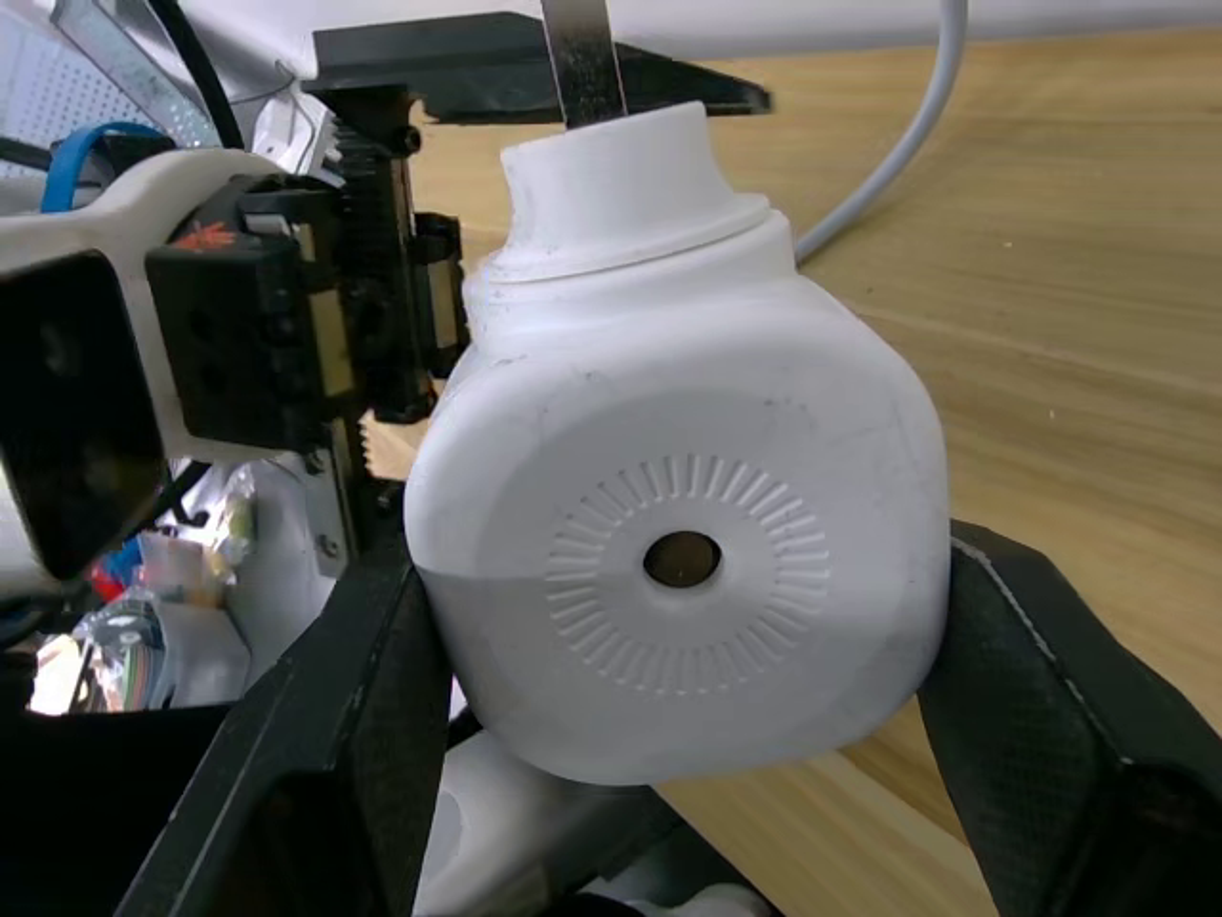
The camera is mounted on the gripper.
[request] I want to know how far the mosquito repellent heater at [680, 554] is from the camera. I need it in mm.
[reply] About 80 millimetres
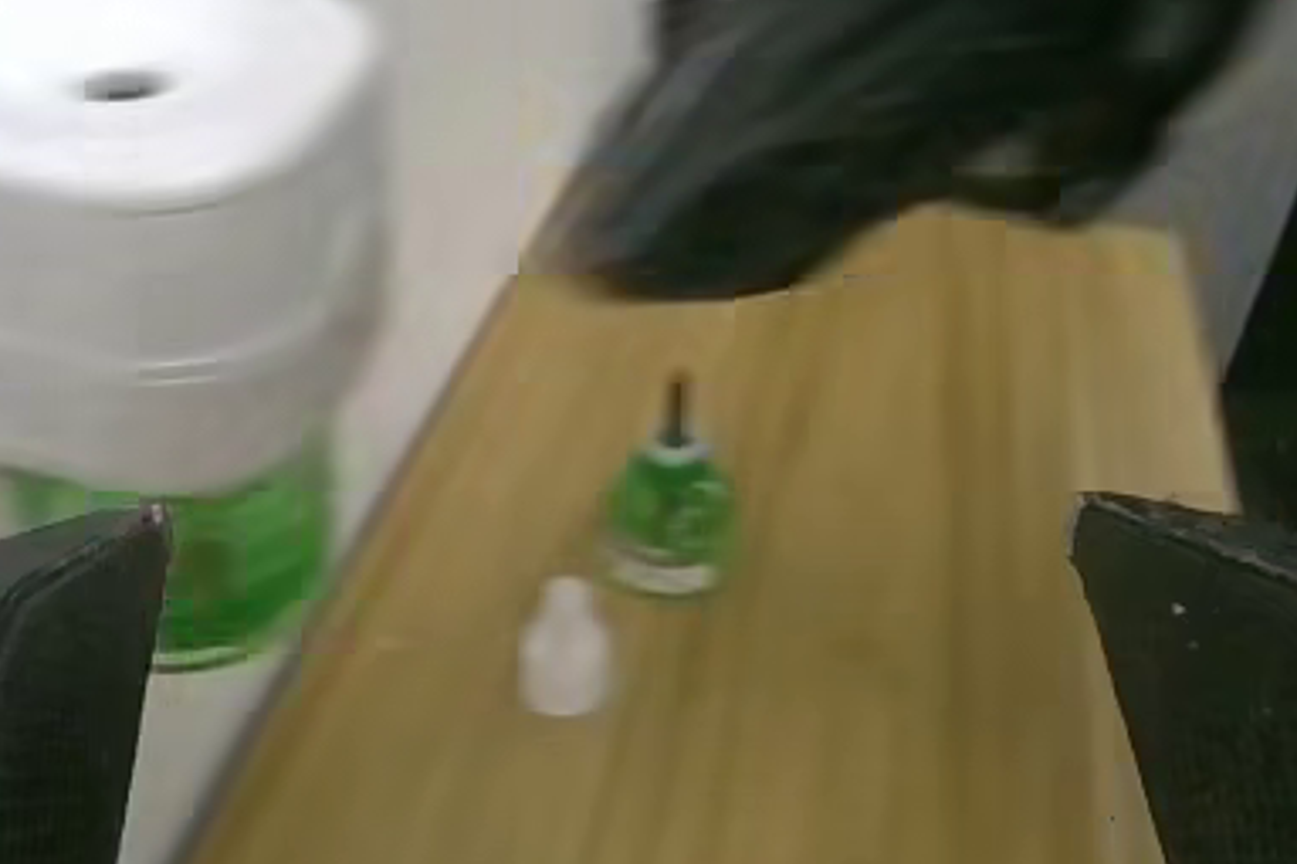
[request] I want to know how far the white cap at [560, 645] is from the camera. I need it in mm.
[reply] About 426 millimetres
